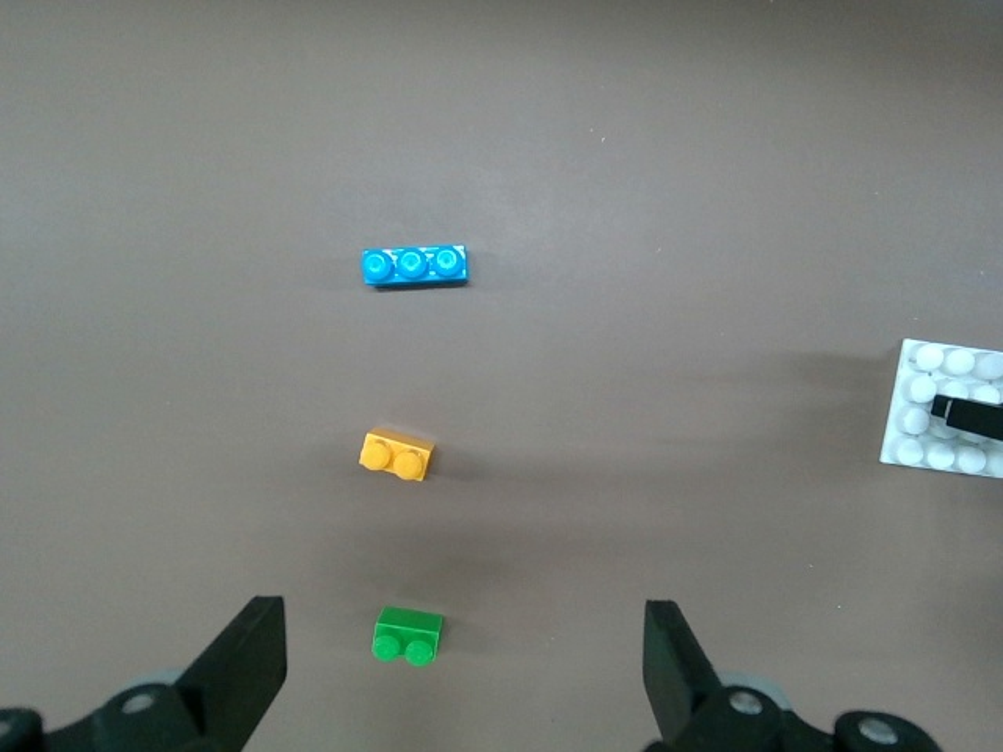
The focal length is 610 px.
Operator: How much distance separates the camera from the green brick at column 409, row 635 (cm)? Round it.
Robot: 59 cm
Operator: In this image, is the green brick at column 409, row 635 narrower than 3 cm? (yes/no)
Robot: No
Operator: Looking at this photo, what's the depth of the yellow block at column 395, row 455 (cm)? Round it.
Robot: 57 cm
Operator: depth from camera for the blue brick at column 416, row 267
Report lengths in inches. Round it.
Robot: 21 in
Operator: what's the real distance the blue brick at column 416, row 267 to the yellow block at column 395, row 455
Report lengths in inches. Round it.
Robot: 7 in
